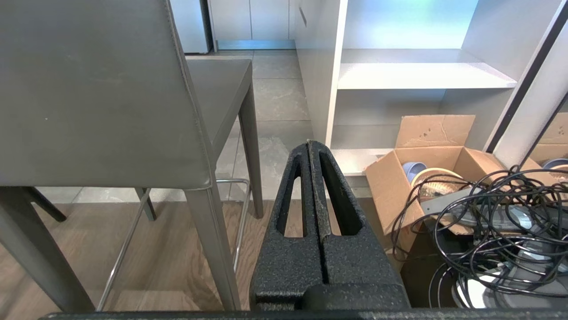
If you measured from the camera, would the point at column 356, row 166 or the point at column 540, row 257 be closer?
The point at column 540, row 257 is closer.
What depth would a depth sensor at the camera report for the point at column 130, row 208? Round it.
Roughly 106 centimetres from the viewpoint.
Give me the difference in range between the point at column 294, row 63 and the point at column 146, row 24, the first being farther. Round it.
About 194 centimetres.
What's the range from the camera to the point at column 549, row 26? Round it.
Approximately 75 centimetres.
